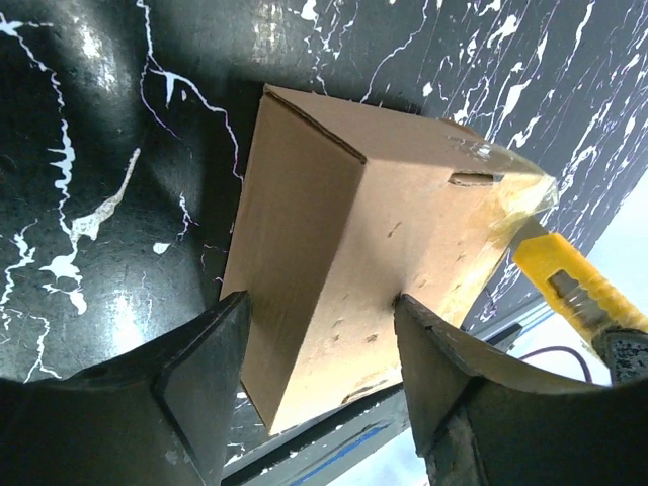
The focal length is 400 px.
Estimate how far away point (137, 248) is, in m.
0.14
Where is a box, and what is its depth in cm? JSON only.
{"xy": [370, 205], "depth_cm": 10.7}
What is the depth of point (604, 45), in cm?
26.2
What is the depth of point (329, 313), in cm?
12.6
